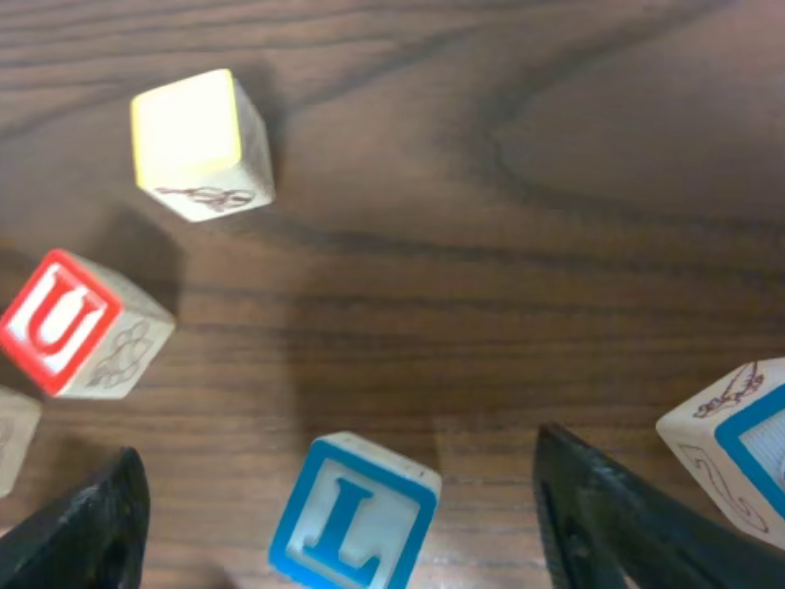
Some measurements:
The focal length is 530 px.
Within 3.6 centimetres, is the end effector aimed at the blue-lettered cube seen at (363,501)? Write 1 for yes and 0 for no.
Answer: 1
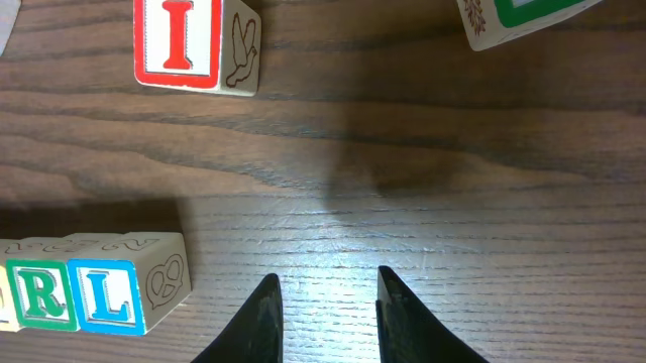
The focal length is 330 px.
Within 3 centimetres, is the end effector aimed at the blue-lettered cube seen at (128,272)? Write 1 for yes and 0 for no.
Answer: 0
